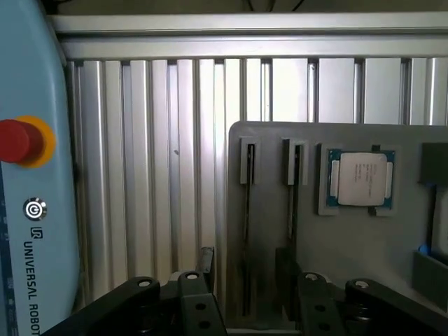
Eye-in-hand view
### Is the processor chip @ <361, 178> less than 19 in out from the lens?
yes

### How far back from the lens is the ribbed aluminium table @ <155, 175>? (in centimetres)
approx. 24.0 cm

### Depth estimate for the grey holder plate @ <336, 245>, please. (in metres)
approx. 0.235 m

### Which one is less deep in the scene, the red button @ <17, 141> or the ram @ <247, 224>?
the red button

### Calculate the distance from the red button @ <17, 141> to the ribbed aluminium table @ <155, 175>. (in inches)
approx. 3.9 in

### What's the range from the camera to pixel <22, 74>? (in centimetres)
approx. 19.1 cm

